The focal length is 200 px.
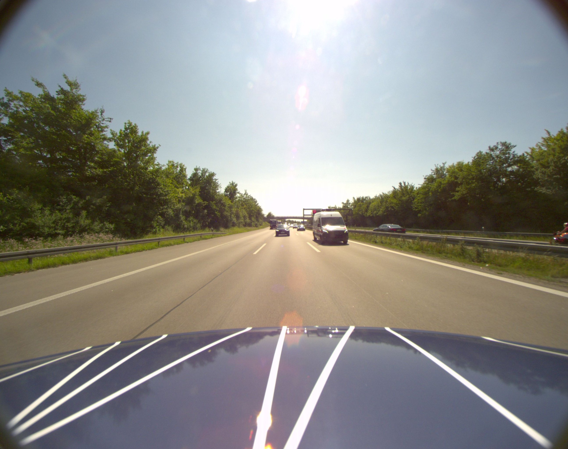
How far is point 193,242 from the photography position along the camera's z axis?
69.1 feet

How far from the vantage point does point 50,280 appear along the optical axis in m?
6.84

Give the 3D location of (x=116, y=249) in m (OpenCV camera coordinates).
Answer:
(-10.11, 1.37, 11.98)

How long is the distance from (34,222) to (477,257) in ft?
69.4

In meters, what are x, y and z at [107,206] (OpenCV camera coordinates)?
(-14.64, -1.63, 16.41)

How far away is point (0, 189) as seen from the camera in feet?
34.4

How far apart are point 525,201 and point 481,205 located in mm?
4830

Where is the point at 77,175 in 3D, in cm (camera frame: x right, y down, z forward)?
(-1522, -377, 1462)

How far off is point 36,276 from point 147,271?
3.98 metres

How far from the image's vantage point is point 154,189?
21.1 meters

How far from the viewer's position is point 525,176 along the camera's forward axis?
977 inches

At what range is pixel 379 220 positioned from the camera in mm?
62845

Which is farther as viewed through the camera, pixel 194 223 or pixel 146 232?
pixel 194 223

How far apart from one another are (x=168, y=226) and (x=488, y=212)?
44.8 meters

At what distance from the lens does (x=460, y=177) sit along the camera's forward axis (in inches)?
1180

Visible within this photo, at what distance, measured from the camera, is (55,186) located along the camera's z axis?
41.7 feet

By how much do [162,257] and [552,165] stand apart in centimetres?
3671

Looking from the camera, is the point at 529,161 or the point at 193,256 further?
the point at 529,161

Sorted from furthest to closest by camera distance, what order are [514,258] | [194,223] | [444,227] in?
[444,227] → [194,223] → [514,258]

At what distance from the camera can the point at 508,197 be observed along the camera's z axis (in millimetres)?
26170

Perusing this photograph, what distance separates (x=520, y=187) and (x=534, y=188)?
5.75 ft

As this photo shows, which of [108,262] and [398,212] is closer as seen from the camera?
[108,262]

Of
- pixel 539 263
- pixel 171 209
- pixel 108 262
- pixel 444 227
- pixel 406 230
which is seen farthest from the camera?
pixel 444 227
